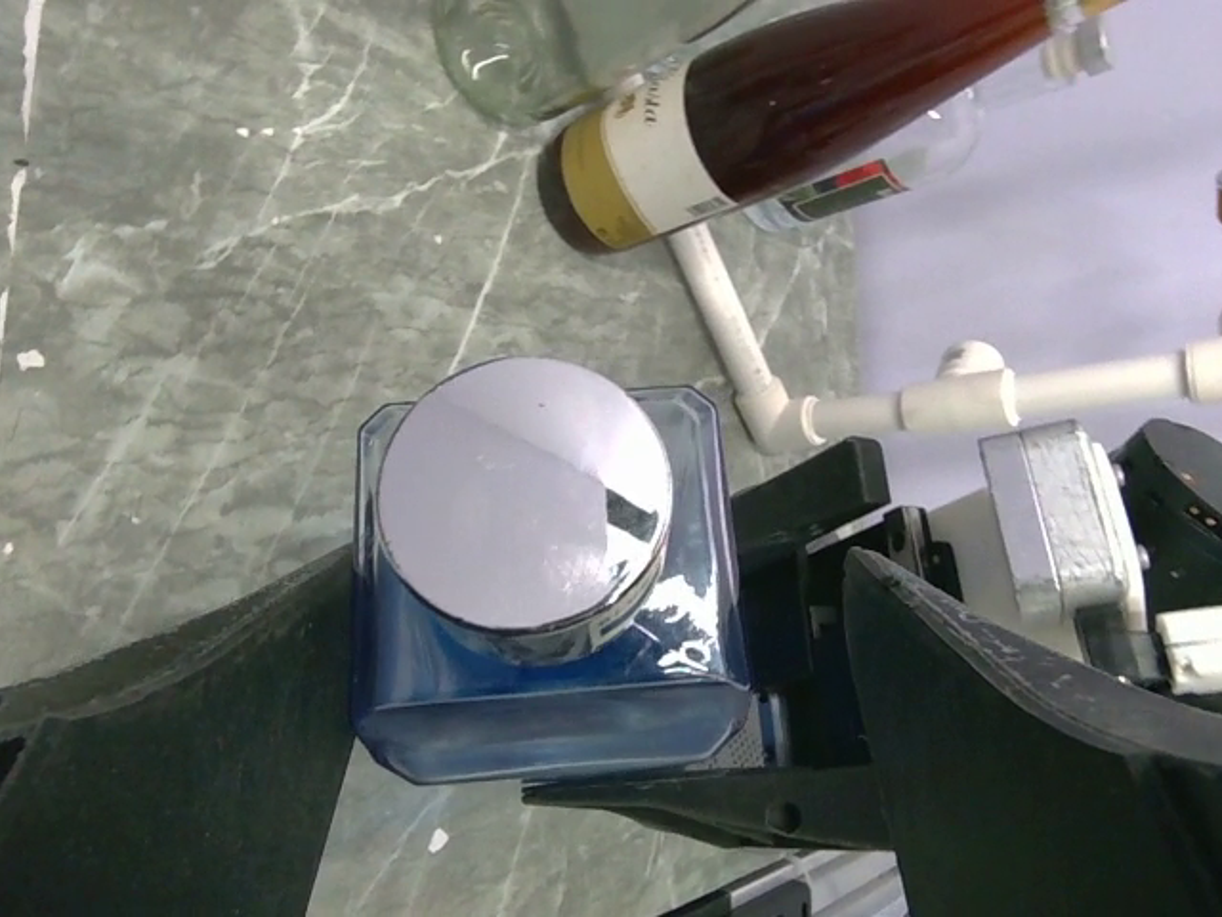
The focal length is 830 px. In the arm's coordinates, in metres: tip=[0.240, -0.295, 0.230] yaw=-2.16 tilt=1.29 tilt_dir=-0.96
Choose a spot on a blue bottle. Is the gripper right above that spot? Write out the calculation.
Blue bottle: at (562, 640)
Spot straight below the gripper: (136, 596)
Gap right in the image ≈ -0.035 m, after correcting for the viewing angle (in raw pixels, the point is right of the landing spot)
Gap up in the image ≈ -0.015 m
Image right, in the arm's axes = (cos(yaw), sin(yaw)) = (cos(-2.16), sin(-2.16)) = (-0.556, -0.831)
Image up, in the arm's axes = (-sin(yaw), cos(yaw)) = (0.831, -0.556)
Move = gap right × image right + gap up × image up = -0.035 × (-0.556, -0.831) + (-0.015) × (0.831, -0.556) = (0.007, 0.037) m
New position = tip + move = (0.240, -0.295) + (0.007, 0.037) = (0.247, -0.258) m
Distance to move = √(0.007² + 0.037²) = 0.038 m
Lined up (within 0.02 m)? 0.038 ≥ 0.02, so no
